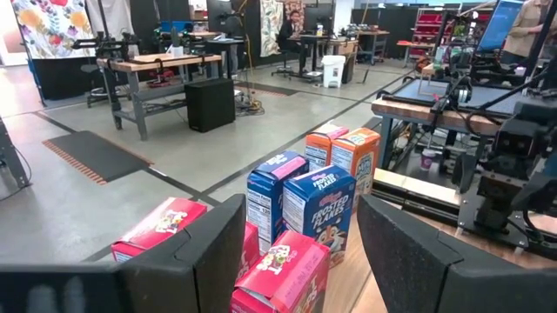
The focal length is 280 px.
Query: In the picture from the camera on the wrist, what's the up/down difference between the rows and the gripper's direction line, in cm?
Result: Down 9.0cm
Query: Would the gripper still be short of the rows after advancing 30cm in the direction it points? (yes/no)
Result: No
